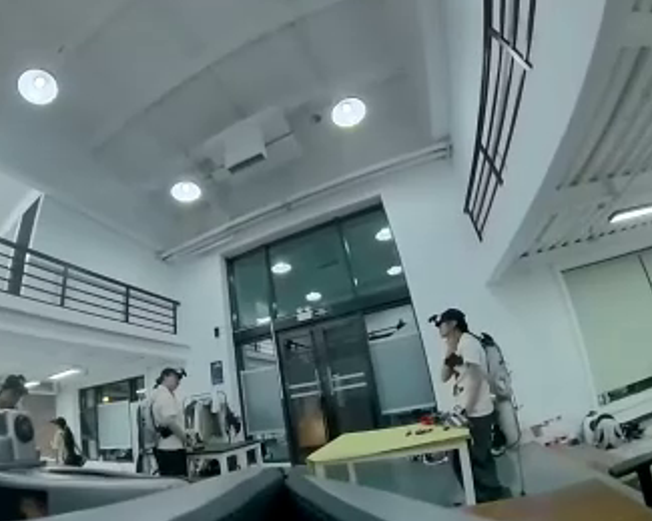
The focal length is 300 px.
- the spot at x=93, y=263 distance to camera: 435cm
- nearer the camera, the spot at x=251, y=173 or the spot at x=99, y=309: the spot at x=99, y=309
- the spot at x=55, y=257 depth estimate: 371cm
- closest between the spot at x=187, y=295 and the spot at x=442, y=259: the spot at x=442, y=259
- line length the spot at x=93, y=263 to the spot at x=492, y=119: 596cm
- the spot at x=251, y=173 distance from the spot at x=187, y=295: 283cm
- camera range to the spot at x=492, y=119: 298cm
